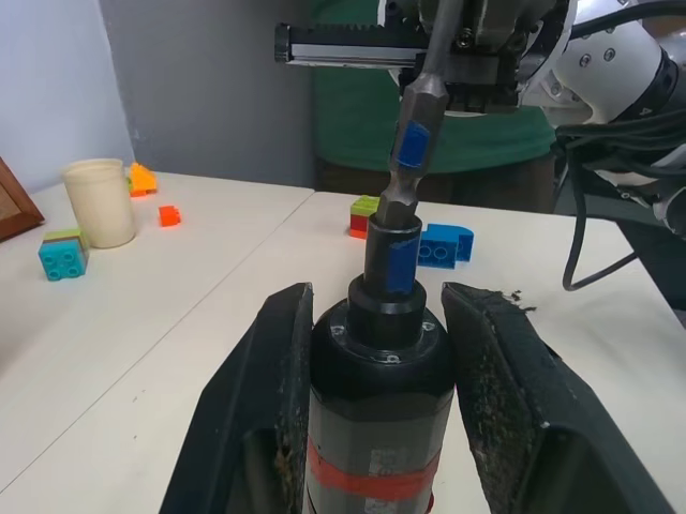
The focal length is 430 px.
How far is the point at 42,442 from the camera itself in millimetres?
252

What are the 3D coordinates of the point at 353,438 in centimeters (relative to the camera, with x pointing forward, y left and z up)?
(8.3, -0.2, -3.5)

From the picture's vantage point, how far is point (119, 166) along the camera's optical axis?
18.38 inches

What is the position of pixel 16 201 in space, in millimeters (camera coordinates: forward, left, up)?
(514, 401, 72)

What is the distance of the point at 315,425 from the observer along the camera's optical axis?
0.090 m

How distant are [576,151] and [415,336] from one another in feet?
0.741

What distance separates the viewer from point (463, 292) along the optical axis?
0.275 feet

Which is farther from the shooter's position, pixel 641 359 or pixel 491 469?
pixel 641 359

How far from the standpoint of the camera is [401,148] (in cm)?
7.5

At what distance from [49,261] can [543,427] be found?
1.508ft

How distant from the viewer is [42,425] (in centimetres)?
26.3

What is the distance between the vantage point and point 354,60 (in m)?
0.149

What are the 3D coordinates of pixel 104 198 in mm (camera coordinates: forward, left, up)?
(447, 254, 65)

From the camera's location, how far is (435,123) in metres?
0.076

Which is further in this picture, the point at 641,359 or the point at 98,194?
the point at 98,194

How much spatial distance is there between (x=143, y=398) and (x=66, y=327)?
129 millimetres

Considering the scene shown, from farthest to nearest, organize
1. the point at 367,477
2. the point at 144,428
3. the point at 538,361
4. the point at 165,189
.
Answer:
the point at 165,189 → the point at 144,428 → the point at 367,477 → the point at 538,361

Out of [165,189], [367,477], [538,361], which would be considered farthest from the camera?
[165,189]

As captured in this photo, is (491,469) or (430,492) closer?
(491,469)

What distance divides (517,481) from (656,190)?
0.865ft

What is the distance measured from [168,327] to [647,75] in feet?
1.189

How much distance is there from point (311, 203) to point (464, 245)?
24.2 centimetres

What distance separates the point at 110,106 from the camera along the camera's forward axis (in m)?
0.794
